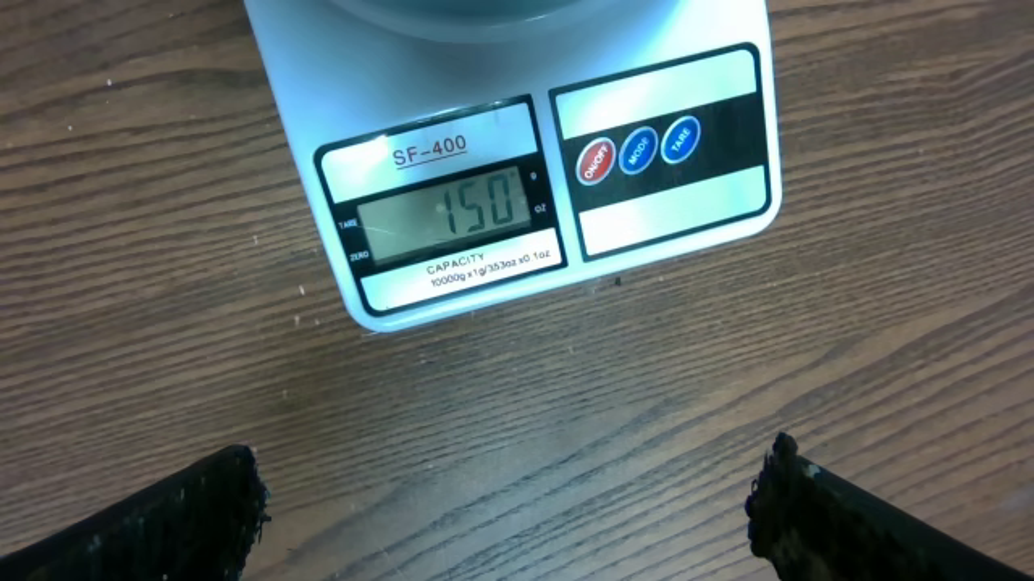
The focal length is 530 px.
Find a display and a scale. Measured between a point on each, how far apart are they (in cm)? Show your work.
Display: at (461, 210), depth ≈ 16.6 cm
Scale: at (533, 137), depth ≈ 16.2 cm
Difference across the image ≈ 3.2 cm
Depth difference = 16.6 - 16.2 = 0.4 cm
Total distance = √(difference across the image² + depth difference²) = √(3.2² + 0.4²) = 3.2 cm
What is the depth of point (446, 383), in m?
0.193
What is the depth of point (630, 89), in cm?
16.2
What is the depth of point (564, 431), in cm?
20.1
